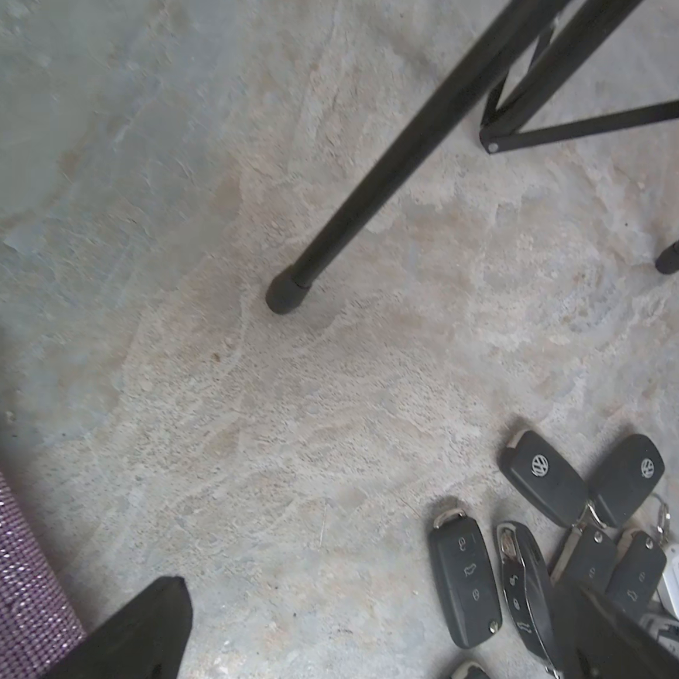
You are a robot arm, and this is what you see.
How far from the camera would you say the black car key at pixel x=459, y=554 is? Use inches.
8.7 in
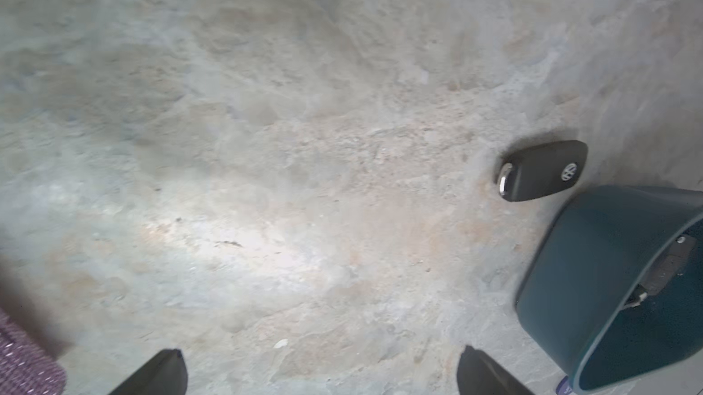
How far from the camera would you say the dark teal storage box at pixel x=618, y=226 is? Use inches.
8.2 in
